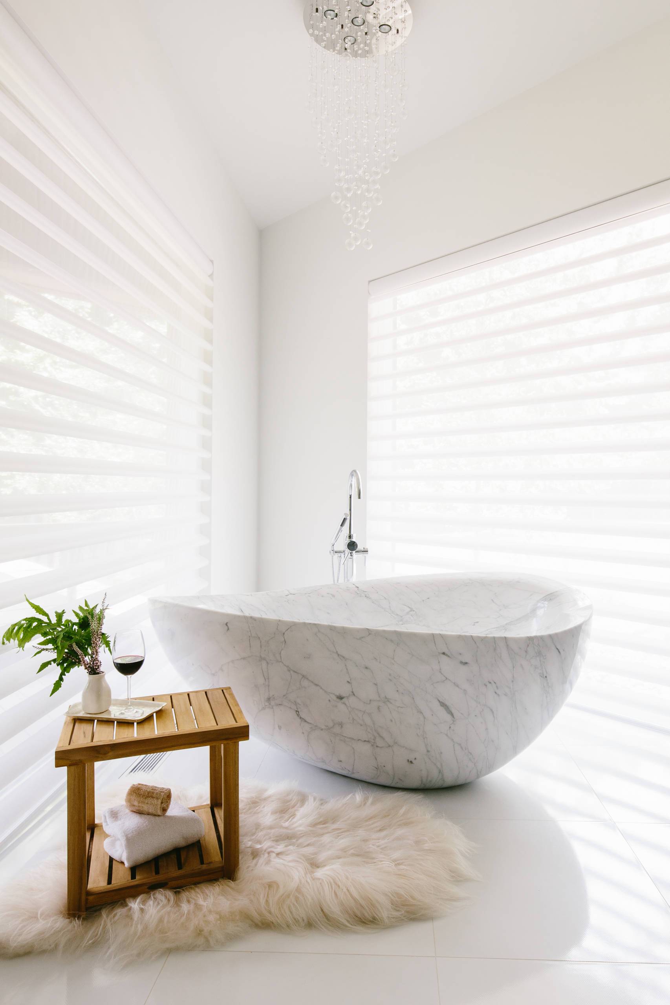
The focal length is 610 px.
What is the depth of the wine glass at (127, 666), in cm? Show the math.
Opposite edges: (129, 629), (129, 705)
Physical span ≈ 20.2 cm
Span in the image = 705 - 629 = 76 px
Distance from the camera = focal length · physical span / span in the image = 610 · 20.2 / 76 = 162.1 cm
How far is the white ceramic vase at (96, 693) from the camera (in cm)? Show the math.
Opposite edges: (96, 673), (96, 714)
Physical span ≈ 10.5 cm
Span in the image = 714 - 673 = 41 px
Distance from the camera = focal length · physical span / span in the image = 610 · 10.5 / 41 = 156.2 cm
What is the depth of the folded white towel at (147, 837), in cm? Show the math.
Opposite edges: (105, 850), (200, 818)
Physical span ≈ 25.8 cm
Span in the image = √((200 - 105)² + (850 - 818)²) = 100 px
Distance from the camera = focal length · physical span / span in the image = 610 · 25.8 / 100 = 157.4 cm
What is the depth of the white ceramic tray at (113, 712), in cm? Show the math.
Opposite edges: (66, 710), (159, 710)
Physical span ≈ 24.0 cm
Span in the image = 159 - 66 = 93 px
Distance from the camera = focal length · physical span / span in the image = 610 · 24.0 / 93 = 157.4 cm
